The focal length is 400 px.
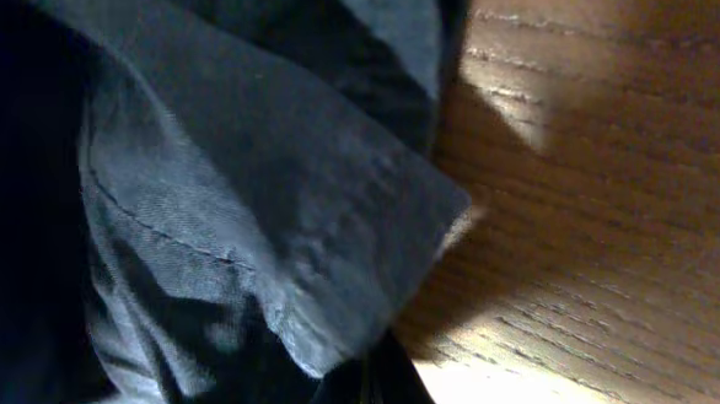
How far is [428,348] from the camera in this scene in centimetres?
9.0

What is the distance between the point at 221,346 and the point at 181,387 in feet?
0.072

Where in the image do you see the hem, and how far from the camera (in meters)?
(355, 253), 0.079 meters

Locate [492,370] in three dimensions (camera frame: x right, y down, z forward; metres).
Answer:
(0.028, 0.035, 0.082)

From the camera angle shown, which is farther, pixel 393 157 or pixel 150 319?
pixel 150 319

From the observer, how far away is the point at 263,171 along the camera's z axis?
0.079 m

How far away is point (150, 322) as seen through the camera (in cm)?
10.6

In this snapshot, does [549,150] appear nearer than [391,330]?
Yes

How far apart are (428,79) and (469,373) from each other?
6.3cm

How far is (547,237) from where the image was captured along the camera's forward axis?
0.064 m

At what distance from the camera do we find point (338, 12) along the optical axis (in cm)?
6.7

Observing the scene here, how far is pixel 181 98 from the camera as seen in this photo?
7.8cm

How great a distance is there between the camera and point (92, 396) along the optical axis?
145 millimetres

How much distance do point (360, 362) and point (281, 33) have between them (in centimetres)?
6.1

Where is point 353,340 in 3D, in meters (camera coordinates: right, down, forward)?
(-0.001, 0.028, 0.081)

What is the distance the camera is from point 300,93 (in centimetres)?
7.4

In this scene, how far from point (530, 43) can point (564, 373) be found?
6.0cm

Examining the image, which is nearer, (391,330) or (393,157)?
(393,157)
